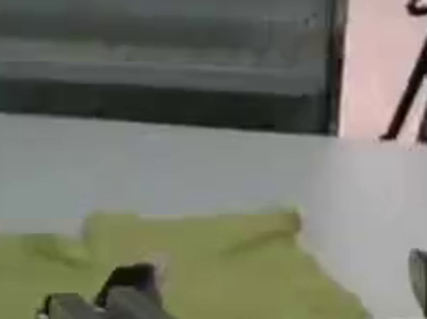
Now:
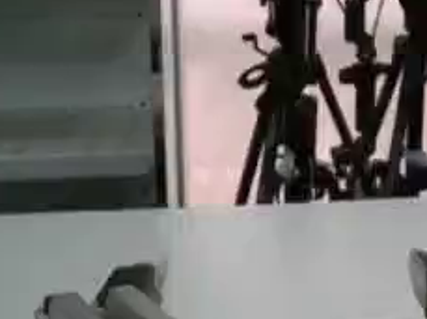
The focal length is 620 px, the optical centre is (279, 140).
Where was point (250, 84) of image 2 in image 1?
[419, 12]
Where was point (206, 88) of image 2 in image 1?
[370, 11]
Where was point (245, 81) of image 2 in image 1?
[413, 7]
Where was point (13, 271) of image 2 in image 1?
[229, 184]
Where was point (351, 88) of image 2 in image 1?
out of view
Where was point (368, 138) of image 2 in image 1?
out of view
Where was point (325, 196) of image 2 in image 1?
out of view
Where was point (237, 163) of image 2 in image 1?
[393, 90]
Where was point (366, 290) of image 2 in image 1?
out of view
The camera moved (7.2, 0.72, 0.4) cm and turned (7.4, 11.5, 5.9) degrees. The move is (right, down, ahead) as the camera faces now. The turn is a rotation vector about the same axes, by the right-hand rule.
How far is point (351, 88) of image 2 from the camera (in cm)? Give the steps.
Match in image 1: out of view, so can't triangulate
Depth ≈ 126.9 cm
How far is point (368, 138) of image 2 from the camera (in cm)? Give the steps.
Match in image 1: out of view, so can't triangulate
Depth ≈ 122.3 cm
